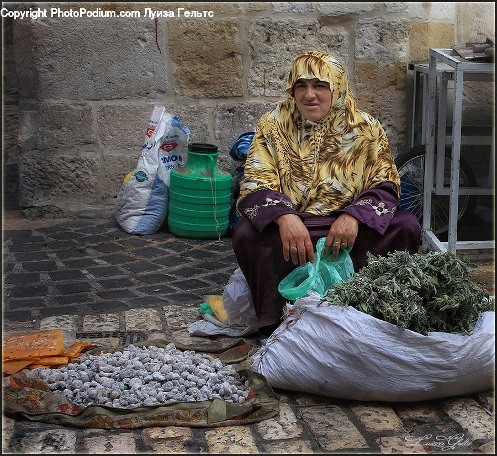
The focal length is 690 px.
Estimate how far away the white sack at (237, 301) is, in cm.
350.4
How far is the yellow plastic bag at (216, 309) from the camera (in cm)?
362.9
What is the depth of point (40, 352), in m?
3.09
